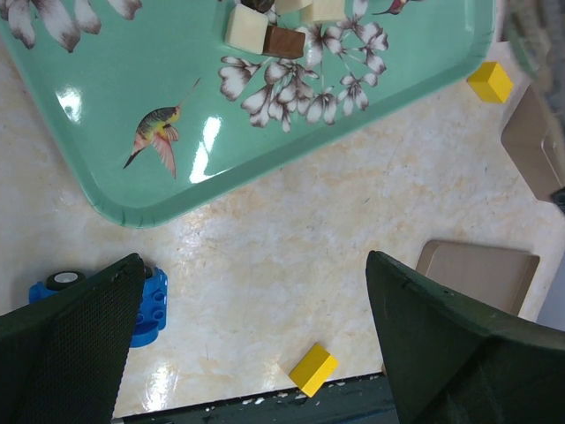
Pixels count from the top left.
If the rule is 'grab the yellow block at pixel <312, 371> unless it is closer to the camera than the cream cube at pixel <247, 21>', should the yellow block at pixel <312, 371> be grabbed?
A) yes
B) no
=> A
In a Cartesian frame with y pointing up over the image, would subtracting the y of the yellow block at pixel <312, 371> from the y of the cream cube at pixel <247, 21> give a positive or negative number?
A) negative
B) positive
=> B
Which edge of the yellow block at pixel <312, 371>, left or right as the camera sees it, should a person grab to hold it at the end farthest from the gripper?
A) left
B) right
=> B
